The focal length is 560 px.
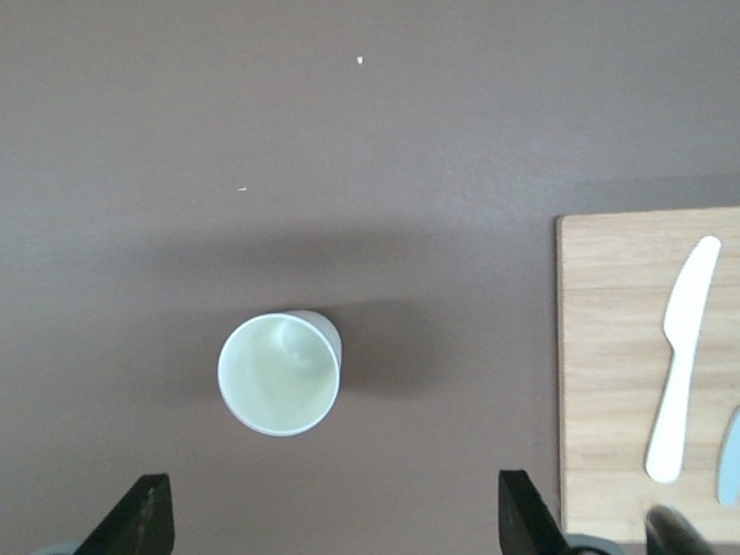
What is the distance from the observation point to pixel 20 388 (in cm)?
44.4

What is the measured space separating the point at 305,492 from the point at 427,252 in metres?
0.209

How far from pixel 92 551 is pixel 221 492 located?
0.347 meters

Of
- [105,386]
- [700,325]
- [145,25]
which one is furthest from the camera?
[105,386]

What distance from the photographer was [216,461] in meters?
0.434

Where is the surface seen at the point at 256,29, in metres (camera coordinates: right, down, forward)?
(-0.082, -0.180, 0.400)

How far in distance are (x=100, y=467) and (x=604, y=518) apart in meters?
0.391

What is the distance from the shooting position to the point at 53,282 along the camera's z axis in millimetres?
433

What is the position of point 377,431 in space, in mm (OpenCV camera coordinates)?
(5, 117, 419)

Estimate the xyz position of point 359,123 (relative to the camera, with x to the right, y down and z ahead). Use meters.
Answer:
(-0.007, -0.111, 0.399)

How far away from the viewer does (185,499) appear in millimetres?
440

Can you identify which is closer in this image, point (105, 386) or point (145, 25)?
point (145, 25)

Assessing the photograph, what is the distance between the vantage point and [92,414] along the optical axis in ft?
1.445

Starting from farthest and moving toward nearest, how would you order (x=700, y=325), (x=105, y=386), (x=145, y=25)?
(x=105, y=386) → (x=145, y=25) → (x=700, y=325)

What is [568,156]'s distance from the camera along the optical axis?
1.270 ft

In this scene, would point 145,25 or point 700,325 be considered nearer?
point 700,325

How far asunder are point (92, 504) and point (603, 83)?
50.7 cm

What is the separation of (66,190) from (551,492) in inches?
17.10

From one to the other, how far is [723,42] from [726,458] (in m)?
0.287

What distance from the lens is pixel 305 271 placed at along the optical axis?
1.356 ft

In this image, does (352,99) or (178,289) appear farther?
(178,289)

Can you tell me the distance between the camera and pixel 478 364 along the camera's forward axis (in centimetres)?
40.7

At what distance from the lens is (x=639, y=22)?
1.229 ft
